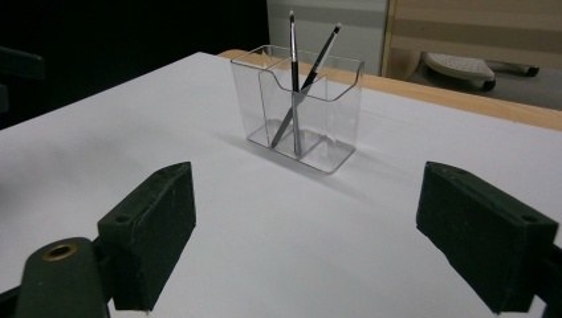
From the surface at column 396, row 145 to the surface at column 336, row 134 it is 3.9 inches.
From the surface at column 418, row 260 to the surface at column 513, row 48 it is 53.1 inches.
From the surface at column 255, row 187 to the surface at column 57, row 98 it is 48.2 inches.
